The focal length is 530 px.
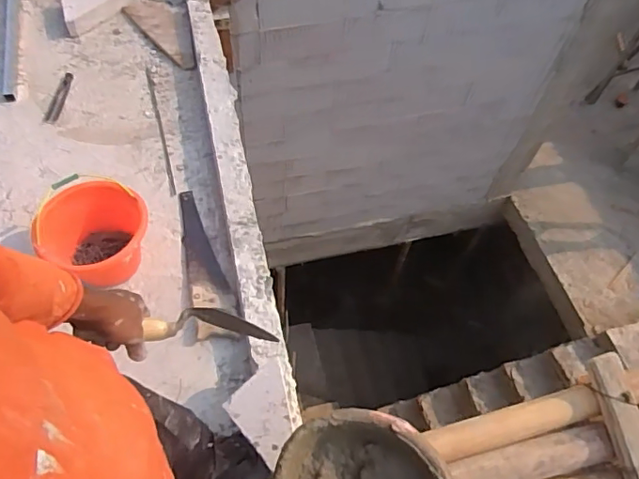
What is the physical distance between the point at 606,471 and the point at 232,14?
2128mm

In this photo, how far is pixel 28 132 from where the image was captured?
5.671 ft

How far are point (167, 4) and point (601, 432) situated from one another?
79.77 inches

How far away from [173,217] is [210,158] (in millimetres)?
248

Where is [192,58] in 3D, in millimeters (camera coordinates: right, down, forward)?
(-464, -657, 1895)

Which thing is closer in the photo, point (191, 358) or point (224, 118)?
point (191, 358)

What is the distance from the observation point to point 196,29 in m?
1.910

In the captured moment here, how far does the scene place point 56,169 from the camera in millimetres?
1668

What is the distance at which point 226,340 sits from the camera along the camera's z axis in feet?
4.554

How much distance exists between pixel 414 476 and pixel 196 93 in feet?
4.616

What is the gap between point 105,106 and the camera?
181.3 centimetres

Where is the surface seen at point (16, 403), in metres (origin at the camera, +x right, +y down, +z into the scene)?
(-0.147, 0.080, 0.248)

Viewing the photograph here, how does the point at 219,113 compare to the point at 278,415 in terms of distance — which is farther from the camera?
the point at 219,113

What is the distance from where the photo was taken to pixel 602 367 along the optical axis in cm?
108.0

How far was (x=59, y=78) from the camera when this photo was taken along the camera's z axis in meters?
1.864

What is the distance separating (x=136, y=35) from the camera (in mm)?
1984

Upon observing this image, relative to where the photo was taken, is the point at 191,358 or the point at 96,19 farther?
the point at 96,19

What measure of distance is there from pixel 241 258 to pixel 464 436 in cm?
71.6

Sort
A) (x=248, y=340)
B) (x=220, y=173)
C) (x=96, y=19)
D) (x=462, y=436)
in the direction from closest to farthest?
(x=462, y=436), (x=248, y=340), (x=220, y=173), (x=96, y=19)

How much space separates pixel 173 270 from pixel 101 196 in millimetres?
281

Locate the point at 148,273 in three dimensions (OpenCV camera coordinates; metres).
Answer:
(-0.486, 0.098, 1.476)

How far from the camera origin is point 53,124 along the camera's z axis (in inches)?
69.21

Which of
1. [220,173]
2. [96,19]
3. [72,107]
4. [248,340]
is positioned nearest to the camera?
[248,340]
